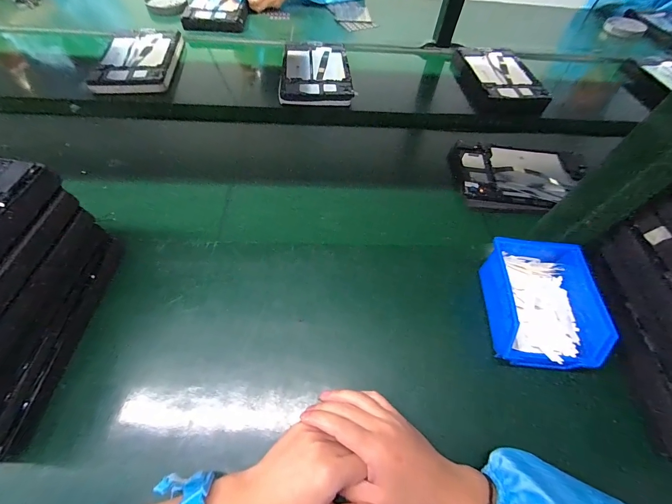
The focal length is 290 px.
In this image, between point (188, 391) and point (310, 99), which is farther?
point (310, 99)

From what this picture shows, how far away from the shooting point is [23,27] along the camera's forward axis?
987mm

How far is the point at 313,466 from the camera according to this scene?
0.244 metres

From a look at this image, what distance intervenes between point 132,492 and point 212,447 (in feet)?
0.254

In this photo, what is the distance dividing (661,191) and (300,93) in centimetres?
60.8

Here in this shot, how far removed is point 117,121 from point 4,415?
23.54 inches

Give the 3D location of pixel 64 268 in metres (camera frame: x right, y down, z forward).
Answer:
(-0.302, 0.019, 0.322)

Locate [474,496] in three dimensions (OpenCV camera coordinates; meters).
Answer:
(0.122, 0.215, 0.255)

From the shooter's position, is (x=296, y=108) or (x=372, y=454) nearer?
(x=372, y=454)

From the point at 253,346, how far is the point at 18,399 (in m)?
0.227

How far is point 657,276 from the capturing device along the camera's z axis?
0.321m

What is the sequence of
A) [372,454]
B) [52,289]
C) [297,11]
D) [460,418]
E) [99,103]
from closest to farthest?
[372,454]
[52,289]
[460,418]
[99,103]
[297,11]

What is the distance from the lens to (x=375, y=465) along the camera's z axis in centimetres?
25.0

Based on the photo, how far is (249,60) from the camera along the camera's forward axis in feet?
3.520

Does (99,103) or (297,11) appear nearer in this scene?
(99,103)

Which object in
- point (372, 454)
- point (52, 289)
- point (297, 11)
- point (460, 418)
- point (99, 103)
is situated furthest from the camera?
point (297, 11)

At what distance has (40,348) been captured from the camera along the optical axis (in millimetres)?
306

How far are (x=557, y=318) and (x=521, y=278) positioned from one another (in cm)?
5.8

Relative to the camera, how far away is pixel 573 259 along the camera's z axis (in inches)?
14.48

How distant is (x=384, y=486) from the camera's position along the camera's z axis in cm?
24.8

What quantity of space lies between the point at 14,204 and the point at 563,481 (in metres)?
0.558

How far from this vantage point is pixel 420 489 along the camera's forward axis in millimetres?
248

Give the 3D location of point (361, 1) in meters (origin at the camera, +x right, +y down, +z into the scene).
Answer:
(0.093, -0.918, 1.064)
